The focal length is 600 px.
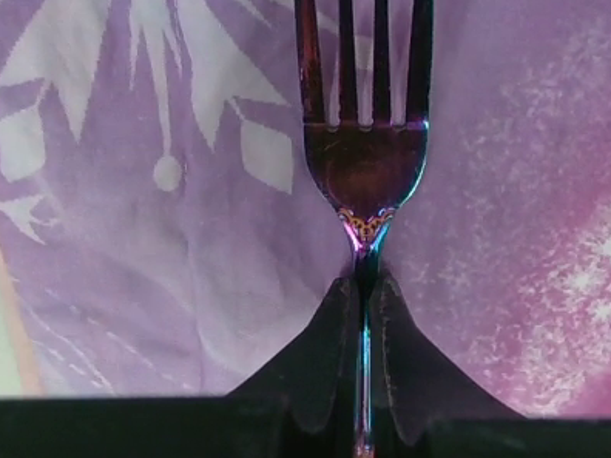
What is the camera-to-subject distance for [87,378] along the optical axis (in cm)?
16.5

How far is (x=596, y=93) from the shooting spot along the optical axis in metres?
0.117

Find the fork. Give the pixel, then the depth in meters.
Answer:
(364,141), 0.119 meters

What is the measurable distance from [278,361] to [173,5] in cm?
7.0

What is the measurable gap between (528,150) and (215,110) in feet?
0.217

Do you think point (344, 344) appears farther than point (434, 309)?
No

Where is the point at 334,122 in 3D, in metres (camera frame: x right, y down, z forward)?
(0.006, -0.021, 0.120)

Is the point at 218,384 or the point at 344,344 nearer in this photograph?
the point at 344,344

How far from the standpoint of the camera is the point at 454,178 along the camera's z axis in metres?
0.128

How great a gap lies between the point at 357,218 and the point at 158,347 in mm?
66

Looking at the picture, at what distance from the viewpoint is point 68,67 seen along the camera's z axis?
0.124m

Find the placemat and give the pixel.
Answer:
(600, 77)

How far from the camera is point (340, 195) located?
0.124 metres

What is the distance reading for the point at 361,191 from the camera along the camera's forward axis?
12.4cm

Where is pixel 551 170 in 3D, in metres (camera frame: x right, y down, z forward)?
(0.053, -0.013, 0.126)

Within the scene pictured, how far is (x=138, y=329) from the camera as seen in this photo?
15.6 centimetres

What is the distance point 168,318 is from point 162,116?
0.053m

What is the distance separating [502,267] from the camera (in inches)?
5.45

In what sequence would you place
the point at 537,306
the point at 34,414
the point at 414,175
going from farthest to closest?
the point at 537,306 > the point at 414,175 > the point at 34,414
